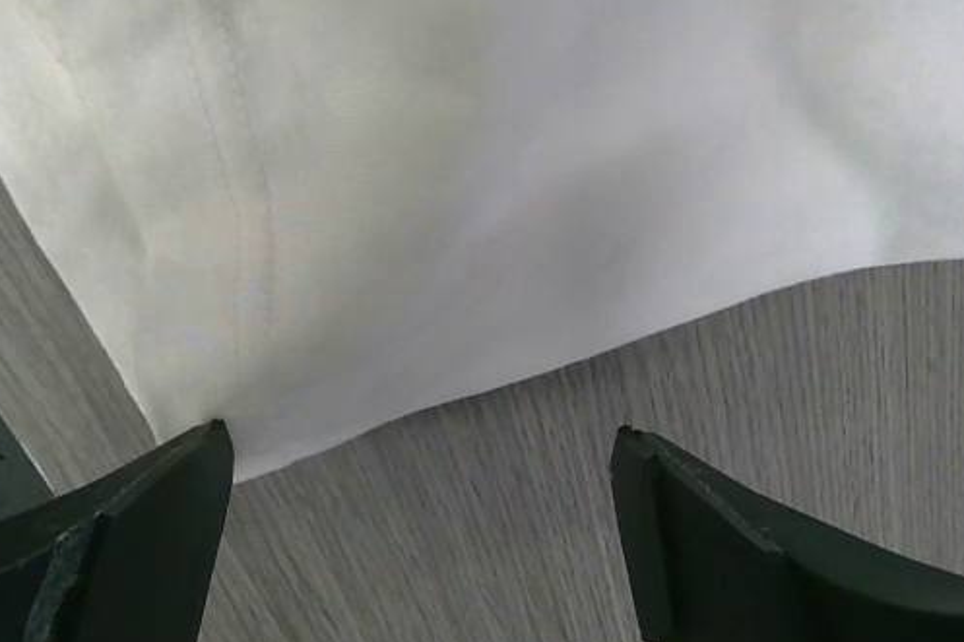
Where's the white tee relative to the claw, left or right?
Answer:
left
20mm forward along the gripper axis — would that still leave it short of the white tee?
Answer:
yes
